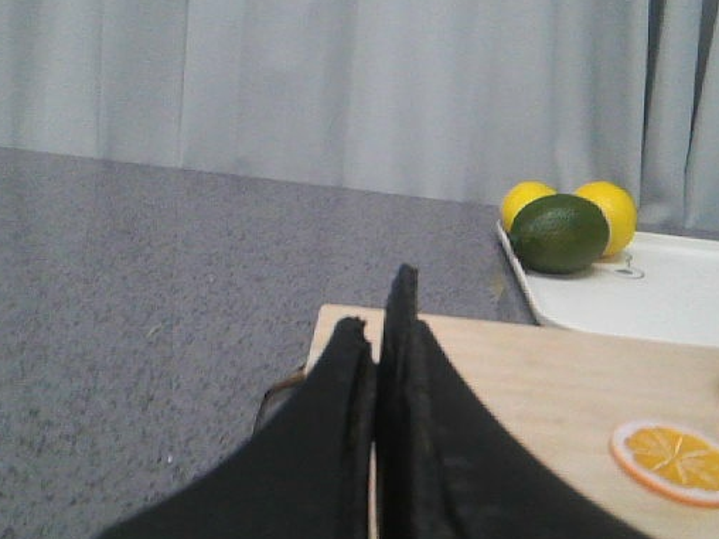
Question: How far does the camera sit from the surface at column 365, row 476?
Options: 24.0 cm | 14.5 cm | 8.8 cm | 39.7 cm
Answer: 8.8 cm

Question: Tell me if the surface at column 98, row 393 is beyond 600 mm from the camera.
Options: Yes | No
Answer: No

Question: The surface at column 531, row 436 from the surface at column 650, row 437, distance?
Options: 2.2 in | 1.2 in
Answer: 2.2 in

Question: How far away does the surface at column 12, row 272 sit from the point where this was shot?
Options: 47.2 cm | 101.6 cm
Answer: 47.2 cm

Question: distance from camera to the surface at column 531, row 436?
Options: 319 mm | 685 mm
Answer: 319 mm

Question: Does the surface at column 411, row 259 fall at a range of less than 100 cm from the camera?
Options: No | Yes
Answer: Yes

